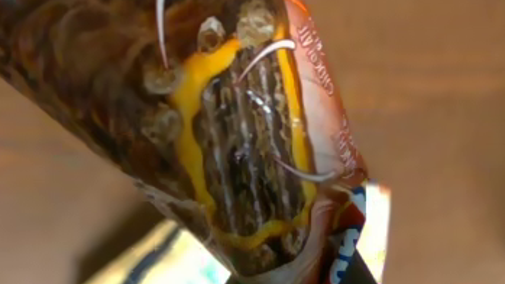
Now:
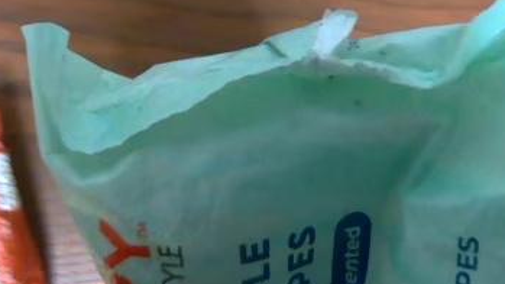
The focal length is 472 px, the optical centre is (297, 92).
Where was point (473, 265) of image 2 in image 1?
moved
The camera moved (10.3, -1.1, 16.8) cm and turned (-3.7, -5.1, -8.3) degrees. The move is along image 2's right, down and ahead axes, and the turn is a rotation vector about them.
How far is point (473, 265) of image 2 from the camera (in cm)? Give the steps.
Match in image 1: it moved, so can't triangulate
Depth ≈ 5.9 cm
